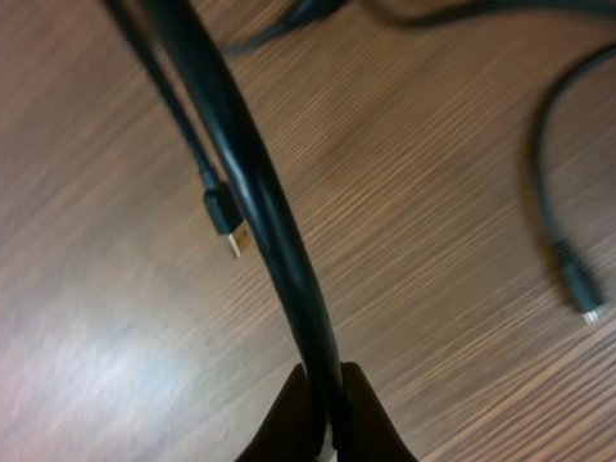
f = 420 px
**Question:** Along the viewing direction, how far away is pixel [533, 44], in m? Number only.
**Answer:** 0.216

**Question:** What's the straight distance from pixel [375, 150] over to pixel [533, 44], in m? Number only.
**Answer:** 0.101

**Question:** distance pixel [18, 198] and pixel [375, 204]
(in m) Number only.
**Answer:** 0.231

